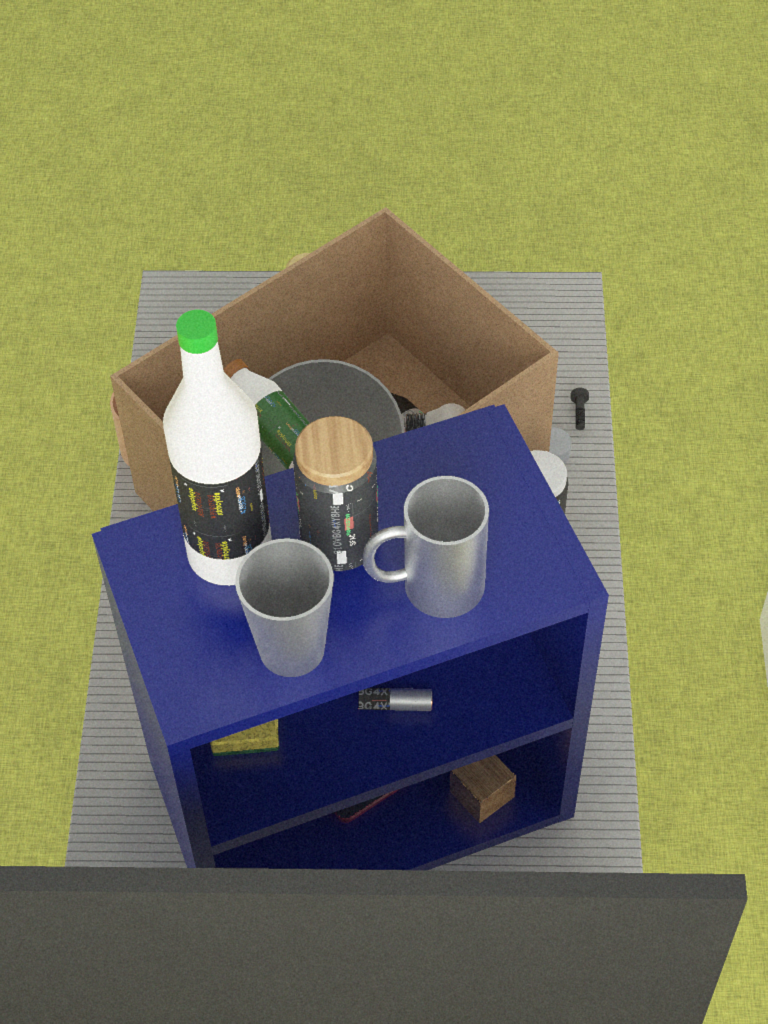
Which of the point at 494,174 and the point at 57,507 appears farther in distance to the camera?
the point at 494,174

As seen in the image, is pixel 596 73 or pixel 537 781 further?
pixel 596 73

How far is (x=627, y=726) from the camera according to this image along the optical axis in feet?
6.534

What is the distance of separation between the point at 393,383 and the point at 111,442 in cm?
118.3

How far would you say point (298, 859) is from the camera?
188.6 cm

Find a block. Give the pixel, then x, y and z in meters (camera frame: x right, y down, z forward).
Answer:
(483,786), at (0.103, 0.285, 1.878)

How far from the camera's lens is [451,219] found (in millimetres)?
3659

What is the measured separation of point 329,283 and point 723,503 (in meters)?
1.291

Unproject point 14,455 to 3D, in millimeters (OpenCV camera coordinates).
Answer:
(-680, -104, 3327)

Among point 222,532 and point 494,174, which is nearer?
point 222,532

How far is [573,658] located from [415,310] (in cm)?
68.6

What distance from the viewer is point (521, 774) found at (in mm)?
1940

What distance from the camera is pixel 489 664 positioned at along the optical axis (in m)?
1.778

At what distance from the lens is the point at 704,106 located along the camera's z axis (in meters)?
3.841

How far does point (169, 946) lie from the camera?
142.9 cm

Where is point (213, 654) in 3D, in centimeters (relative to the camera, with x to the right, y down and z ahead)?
(-14.6, 12.2, 154.6)

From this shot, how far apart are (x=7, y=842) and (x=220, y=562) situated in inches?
58.09

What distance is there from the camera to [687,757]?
2.944 meters

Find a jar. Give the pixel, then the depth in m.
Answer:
(336, 489), 1.493 m
